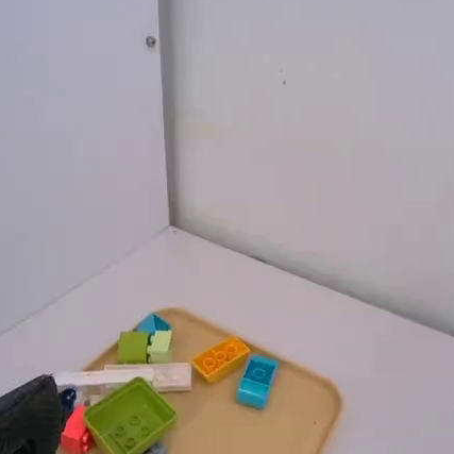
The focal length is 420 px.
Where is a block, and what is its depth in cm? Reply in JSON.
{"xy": [258, 376], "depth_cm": 45.9}
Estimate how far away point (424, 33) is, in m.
0.459
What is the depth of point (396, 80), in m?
0.495
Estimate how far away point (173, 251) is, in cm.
69.1
